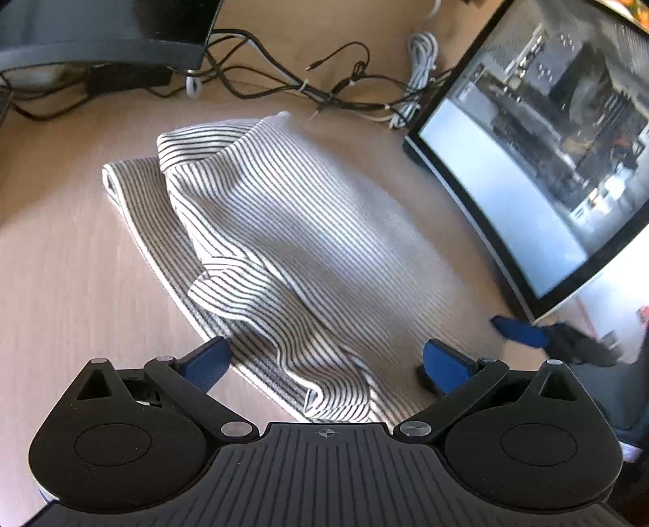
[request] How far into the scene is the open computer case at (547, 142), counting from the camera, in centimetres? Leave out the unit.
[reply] 27.3
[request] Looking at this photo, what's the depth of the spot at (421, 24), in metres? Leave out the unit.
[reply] 0.351
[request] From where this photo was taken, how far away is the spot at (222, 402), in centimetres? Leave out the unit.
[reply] 13.4
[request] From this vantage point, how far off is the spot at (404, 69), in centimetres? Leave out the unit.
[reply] 42.3
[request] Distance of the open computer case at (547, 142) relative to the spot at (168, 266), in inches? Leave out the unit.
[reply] 16.1
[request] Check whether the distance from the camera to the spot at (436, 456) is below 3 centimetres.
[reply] No.
